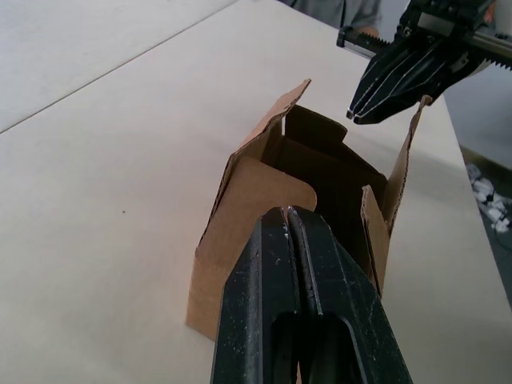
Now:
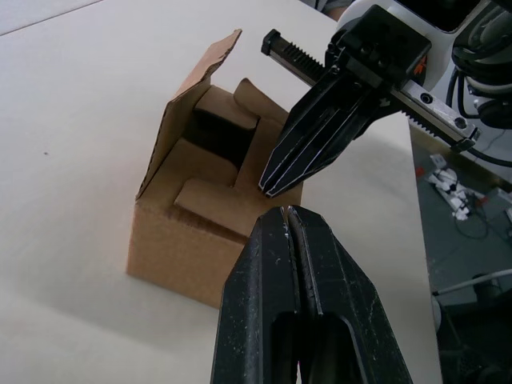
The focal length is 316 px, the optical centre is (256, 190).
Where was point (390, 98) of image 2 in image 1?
moved
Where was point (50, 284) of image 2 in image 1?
[157, 343]
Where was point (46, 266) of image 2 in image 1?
[150, 324]
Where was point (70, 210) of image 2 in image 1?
[164, 262]
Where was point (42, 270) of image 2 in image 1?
[148, 328]
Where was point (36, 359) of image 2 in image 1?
out of view
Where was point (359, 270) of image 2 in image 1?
on the gripper
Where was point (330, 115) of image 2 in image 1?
moved
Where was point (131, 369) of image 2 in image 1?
out of view
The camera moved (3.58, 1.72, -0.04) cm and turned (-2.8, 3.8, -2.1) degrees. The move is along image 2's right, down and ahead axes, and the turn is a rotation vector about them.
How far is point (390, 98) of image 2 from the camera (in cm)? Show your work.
Same point in image 1: it moved, so can't triangulate
Estimated depth ≈ 14.9 cm
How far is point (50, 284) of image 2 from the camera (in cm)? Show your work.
Same point in image 1: (157, 343)
Lens distortion: small
With the camera's turn undone = (157, 343) rotated by (2.8, -3.8, 2.1) degrees = (131, 324)
Shift in x = 131 − 50 = 81 px
Pixels from centre = 131 − 256 = -125 px
Depth = (focal length × move right − pixels from centre × move ahead) ÷ shift = (316 × 3.58 − (-125) × (-0.04)) ÷ 81 = (1131.28 − 5) ÷ 81 = 1126.28 ÷ 81 = 13.9 cm
